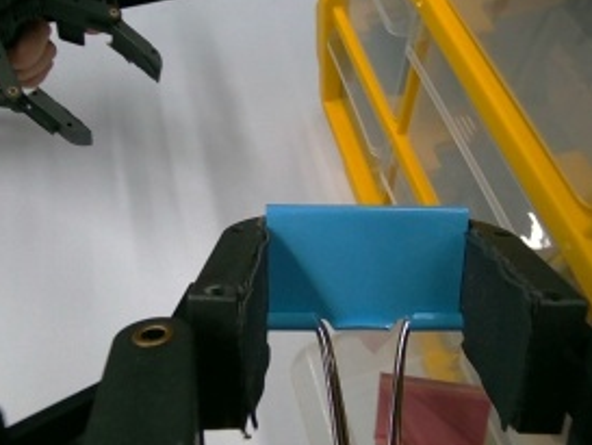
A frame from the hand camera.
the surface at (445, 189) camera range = 0.24 metres
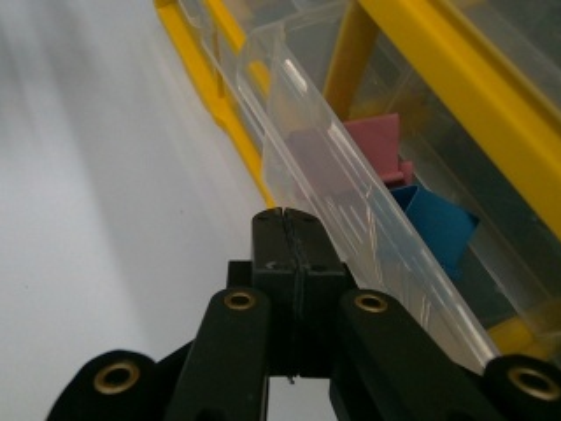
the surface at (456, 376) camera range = 0.06 metres
